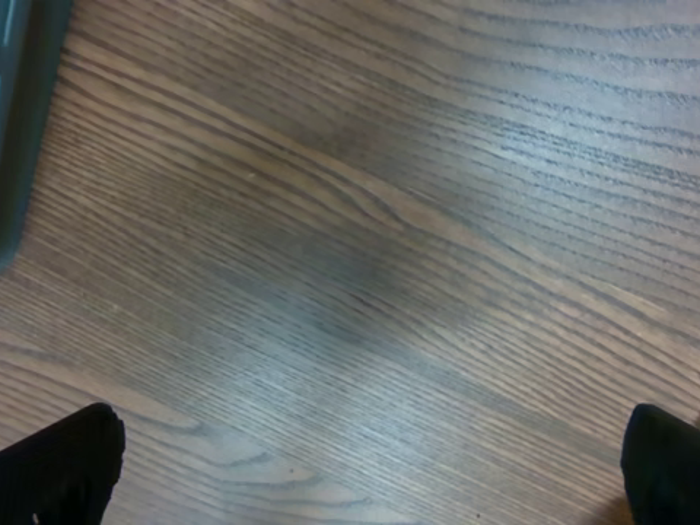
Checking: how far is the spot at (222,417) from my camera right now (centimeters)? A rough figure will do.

Approximately 26cm.

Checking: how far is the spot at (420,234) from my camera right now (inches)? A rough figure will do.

About 9in from the camera.

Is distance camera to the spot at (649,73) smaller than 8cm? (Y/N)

N

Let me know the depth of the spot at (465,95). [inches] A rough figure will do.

Roughly 8in from the viewpoint.

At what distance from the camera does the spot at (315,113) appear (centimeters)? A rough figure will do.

21cm.

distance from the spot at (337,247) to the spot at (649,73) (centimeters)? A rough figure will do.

approx 15cm

